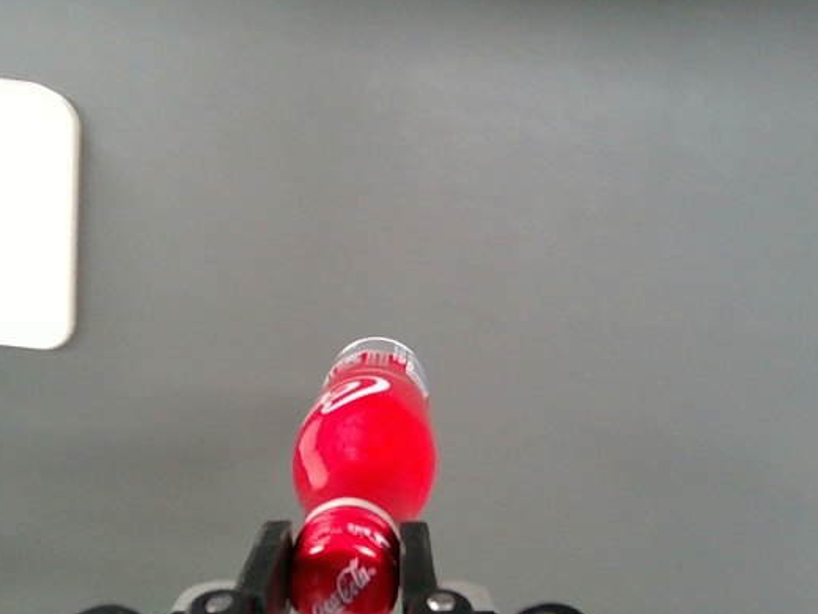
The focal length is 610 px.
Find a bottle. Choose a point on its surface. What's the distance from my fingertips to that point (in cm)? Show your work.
Where the fingertips would meet: at (337, 555), depth ≈ 15.5 cm
Bottle: at (362, 465), depth ≈ 19.1 cm
Forward = object depth - fingertip depth = 19.1 - 15.5 = 3.6 cm
Right of the fingertips ≈ 0.6 cm
Down from the fingertips ≈ -1.6 cm
Distance = √(forward² + right² + down²) = √(3.6² + 0.6² + (-1.6)²) = 4.0 cm
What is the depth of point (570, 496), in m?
0.693
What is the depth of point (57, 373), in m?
0.648
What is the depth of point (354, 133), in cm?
61.6
